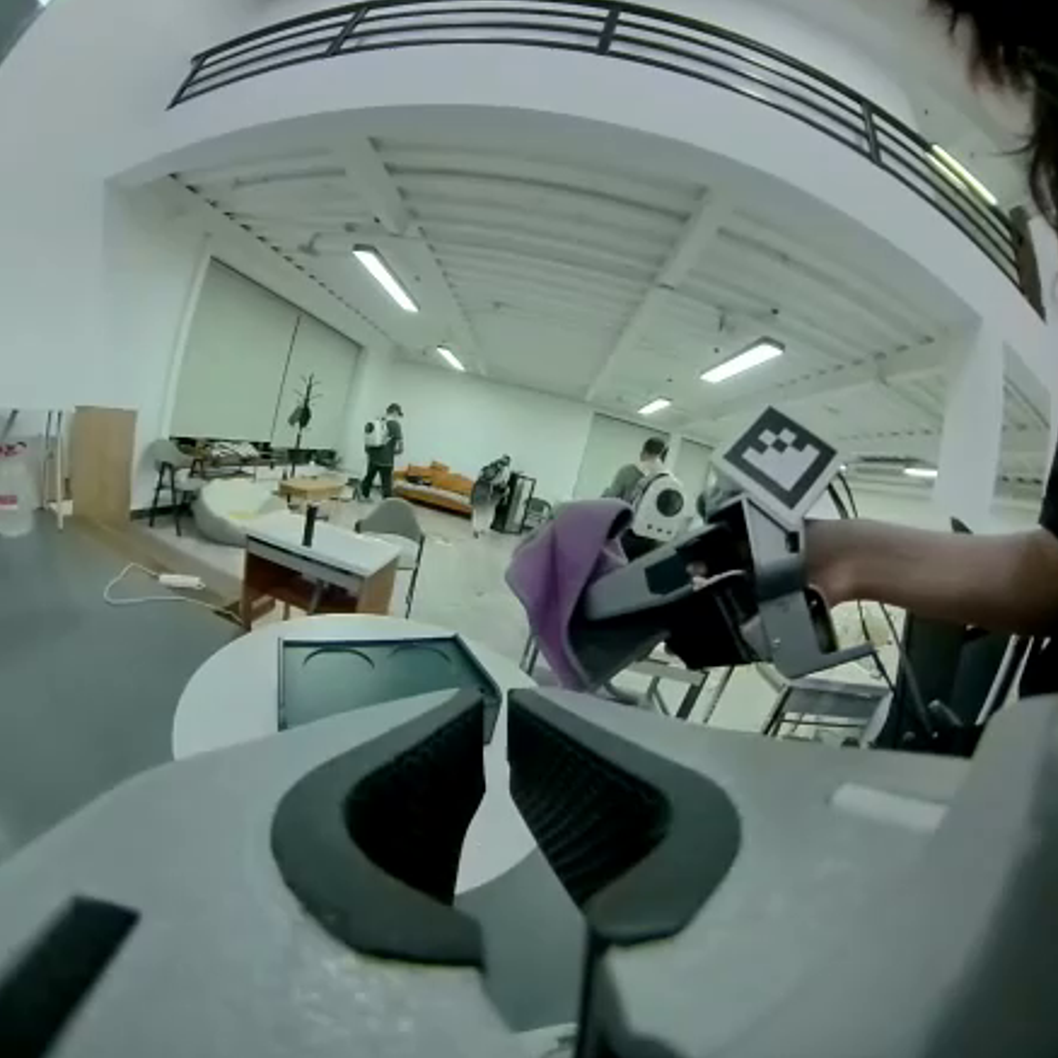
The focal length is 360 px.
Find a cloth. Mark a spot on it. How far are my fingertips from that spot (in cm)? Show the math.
Where the fingertips would meet: at (526, 679), depth ≈ 11.0 cm
Cloth: at (573, 551), depth ≈ 24.0 cm
Ahead = object depth - fingertip depth = 24.0 - 11.0 = 13.0 cm
Right of the fingertips ≈ 4.1 cm
Down from the fingertips ≈ -2.6 cm
Total distance = √(ahead² + right² + down²) = √(13.0² + 4.1² + (-2.6)²) = 13.9 cm
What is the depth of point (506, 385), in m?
4.998
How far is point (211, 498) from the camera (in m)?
2.764
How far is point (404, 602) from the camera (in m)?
2.740
